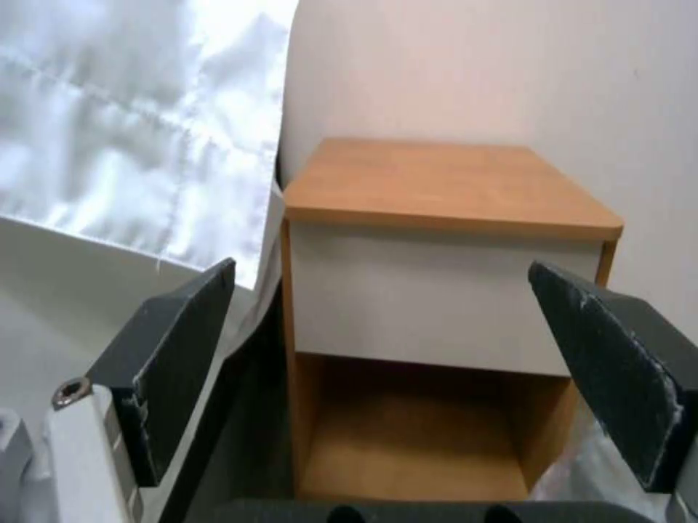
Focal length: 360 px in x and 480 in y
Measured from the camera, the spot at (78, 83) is 14 centimeters away.
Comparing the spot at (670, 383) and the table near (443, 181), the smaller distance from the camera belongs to the spot at (670, 383).
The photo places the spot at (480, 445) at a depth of 64 centimeters.
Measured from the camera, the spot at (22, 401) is 15 centimeters away.
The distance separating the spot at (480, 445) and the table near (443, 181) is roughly 38 centimeters.
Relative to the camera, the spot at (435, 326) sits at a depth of 45 centimeters.
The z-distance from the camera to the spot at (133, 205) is 15 centimeters.
